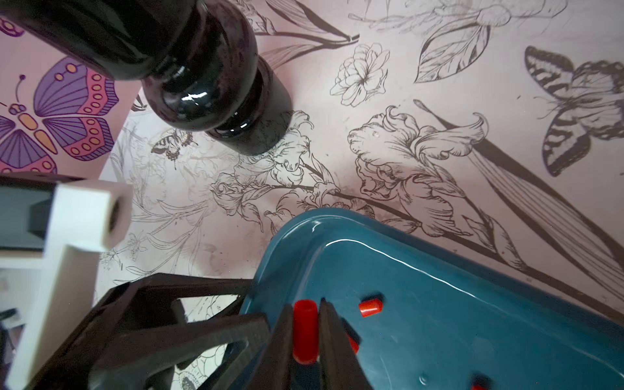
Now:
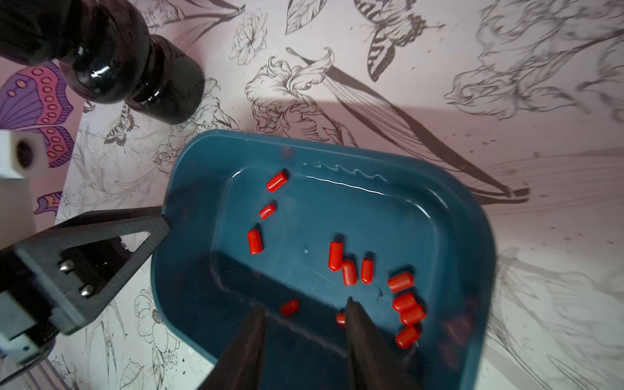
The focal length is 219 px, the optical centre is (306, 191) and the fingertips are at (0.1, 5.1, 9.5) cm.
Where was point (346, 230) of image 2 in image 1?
[494, 373]
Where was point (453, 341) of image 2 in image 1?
out of view
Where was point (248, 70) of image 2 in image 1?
[355, 113]
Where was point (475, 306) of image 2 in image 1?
out of view
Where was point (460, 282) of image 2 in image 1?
out of view
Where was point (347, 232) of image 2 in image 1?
[496, 378]
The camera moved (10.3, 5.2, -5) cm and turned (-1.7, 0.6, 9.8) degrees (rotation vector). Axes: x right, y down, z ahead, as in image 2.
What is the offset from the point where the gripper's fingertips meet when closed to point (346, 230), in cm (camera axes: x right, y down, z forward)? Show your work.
In image 1: (494, 373)
Lens distortion: small
With the camera's turn undone = (494, 373) rotated by (1.7, -0.6, -9.8) degrees = (513, 328)
Shift in x = 513 - 346 = 167 px
Pixels from centre = 513 - 306 = 207 px
Depth = (focal length · move right - pixels from centre · move ahead) / shift = (219 · 10.3 - 207 · (-5)) / 167 = (2255.7 - (-1035)) / 167 = 3290.7 / 167 = 19.7 cm
Right of the camera ≈ 3.6 cm
Down from the camera ≈ 3.3 cm
From the fingertips = (right, down, depth) - fingertips = (3.6, 3.3, 19.7) - (0.1, 5.1, 9.5) = (3.5, -1.8, 10.2) cm
Between the fingers? no
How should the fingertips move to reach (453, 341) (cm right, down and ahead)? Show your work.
In image 1: out of view, so can't triangulate
Depth by eye ≈ 13.1 cm
Right of the camera ≈ 8.8 cm
Down from the camera ≈ 8.4 cm
From the fingertips = (right, down, depth) - fingertips = (8.8, 8.4, 13.1) - (0.1, 5.1, 9.5) = (8.7, 3.3, 3.6) cm
Between the fingers? no
